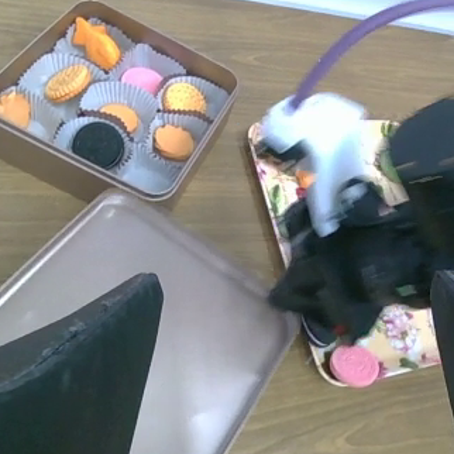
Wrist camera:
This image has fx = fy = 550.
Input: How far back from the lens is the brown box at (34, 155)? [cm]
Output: 47.5 centimetres
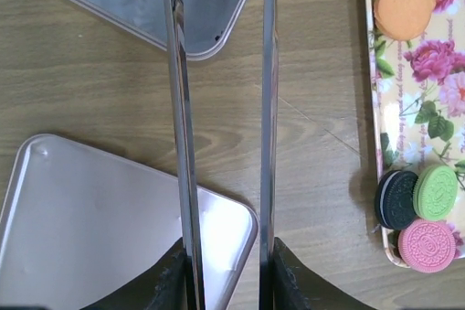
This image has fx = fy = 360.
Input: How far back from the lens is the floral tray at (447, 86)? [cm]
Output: 26.6 centimetres
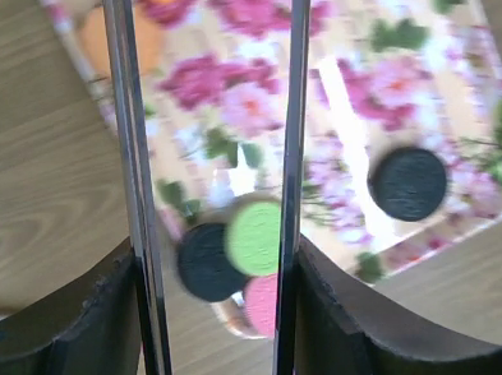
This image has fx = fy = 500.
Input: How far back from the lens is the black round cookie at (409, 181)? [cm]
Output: 29.8 centimetres
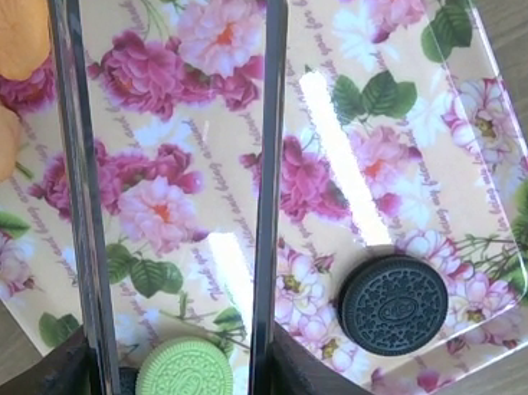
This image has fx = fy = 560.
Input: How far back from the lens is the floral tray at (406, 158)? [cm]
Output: 23.4 centimetres
